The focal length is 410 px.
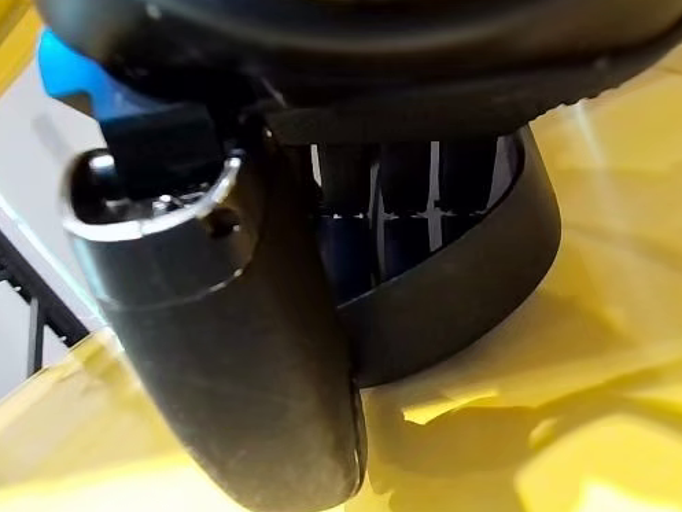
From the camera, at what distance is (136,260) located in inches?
2.00

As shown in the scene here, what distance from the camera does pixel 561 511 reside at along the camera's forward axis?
3.43 inches

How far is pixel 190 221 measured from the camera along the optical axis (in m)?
0.05

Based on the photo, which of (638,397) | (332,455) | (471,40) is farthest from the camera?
(638,397)

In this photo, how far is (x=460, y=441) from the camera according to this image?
0.380 feet

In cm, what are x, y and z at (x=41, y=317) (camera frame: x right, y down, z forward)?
(-51.2, 10.5, 72.8)

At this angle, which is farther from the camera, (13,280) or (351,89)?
(13,280)

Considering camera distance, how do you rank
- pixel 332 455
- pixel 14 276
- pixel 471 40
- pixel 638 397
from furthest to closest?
pixel 14 276, pixel 638 397, pixel 332 455, pixel 471 40

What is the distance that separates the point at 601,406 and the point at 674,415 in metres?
0.01

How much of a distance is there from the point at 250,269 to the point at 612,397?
0.328 feet

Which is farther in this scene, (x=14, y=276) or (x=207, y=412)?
(x=14, y=276)

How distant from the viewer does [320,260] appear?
69mm

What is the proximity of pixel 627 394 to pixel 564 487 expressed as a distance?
1.16 inches

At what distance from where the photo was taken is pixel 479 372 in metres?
0.13

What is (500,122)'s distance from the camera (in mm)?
67

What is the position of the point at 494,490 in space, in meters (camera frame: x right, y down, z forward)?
(0.037, 0.056, 0.099)

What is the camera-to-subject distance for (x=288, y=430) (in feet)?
0.23

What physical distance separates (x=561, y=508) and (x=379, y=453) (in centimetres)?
5.4

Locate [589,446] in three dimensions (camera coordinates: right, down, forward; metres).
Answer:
(0.058, 0.045, 0.095)

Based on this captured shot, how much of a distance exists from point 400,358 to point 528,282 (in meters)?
0.04

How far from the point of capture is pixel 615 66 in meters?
0.05

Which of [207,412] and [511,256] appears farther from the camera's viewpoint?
[511,256]
